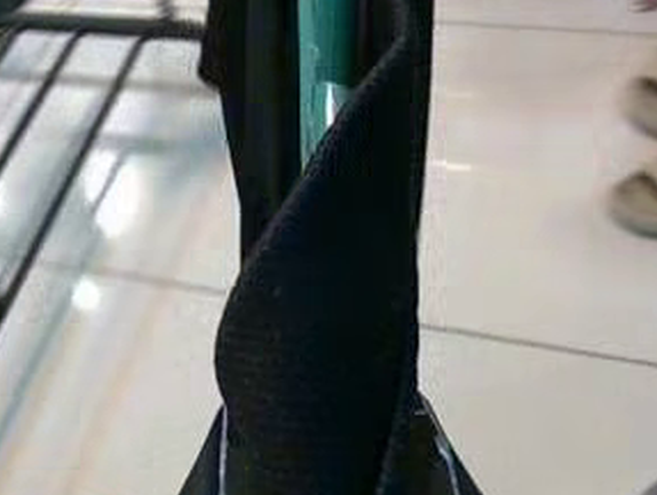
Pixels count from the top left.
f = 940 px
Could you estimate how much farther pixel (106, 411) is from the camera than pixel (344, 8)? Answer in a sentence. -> Seen from the camera, pixel (106, 411) lies further off than pixel (344, 8) by about 97.1cm.
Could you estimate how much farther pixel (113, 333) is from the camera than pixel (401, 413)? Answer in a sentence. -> Seen from the camera, pixel (113, 333) lies further off than pixel (401, 413) by about 106.8cm.
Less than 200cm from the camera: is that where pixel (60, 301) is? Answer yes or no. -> Yes.
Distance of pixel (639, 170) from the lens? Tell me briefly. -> The camera depth at pixel (639, 170) is 112.6cm.
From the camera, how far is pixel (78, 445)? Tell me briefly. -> The distance from the camera to pixel (78, 445) is 104.9cm.
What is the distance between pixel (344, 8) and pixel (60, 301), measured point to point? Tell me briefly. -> distance from pixel (344, 8) to pixel (60, 301) is roughly 113.8cm
